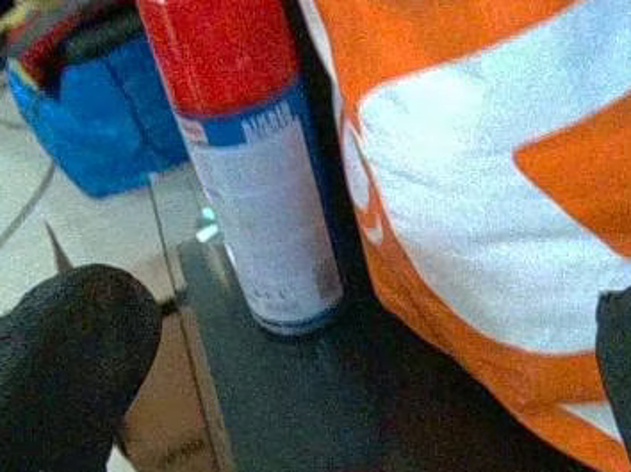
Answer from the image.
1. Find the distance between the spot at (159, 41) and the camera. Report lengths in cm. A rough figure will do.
31 centimetres
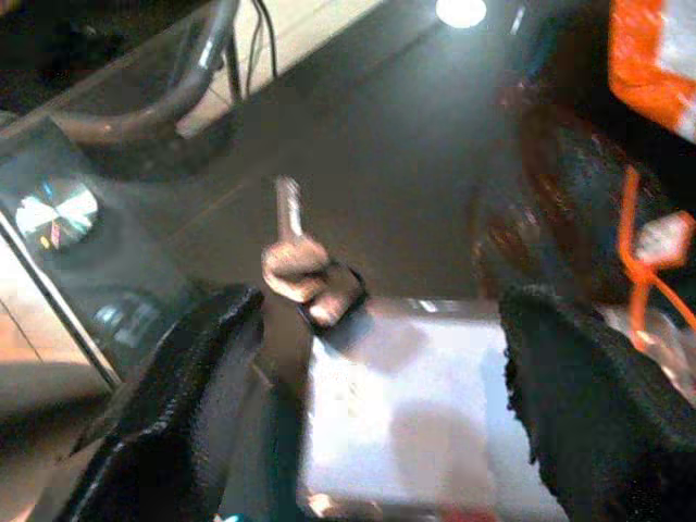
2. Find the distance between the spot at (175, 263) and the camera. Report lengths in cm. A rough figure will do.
16 centimetres
